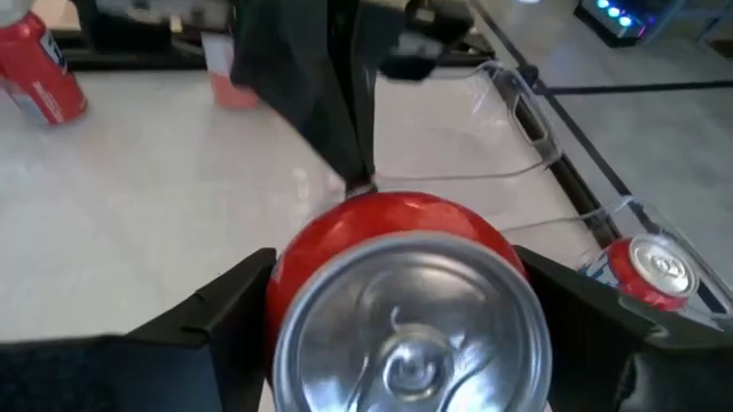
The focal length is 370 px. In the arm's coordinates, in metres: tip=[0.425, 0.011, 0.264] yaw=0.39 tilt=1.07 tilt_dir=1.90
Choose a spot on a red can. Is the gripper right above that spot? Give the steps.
Red can: at (403, 308)
Spot straight below the gripper: (402, 268)
Error right in the picture ≈ -0.007 m
Error up in the picture ≈ -0.024 m
Picture right, in the arm's axes = (cos(yaw), sin(yaw)) = (cos(0.39), sin(0.39)) = (0.925, 0.380)
Picture up, in the arm's axes = (-sin(yaw), cos(yaw)) = (-0.380, 0.925)
Move = error right × picture right + error up × picture up = -0.007 × (0.925, 0.380) + (-0.024) × (-0.380, 0.925) = (0.003, -0.025) m
Goal = tip + move = (0.425, 0.011) + (0.003, -0.025) = (0.428, -0.014) m
Distance to move = √(0.003² + (-0.025)²) = 0.025 m
Lined up (within 0.02 m)? 0.025 ≥ 0.02, so no
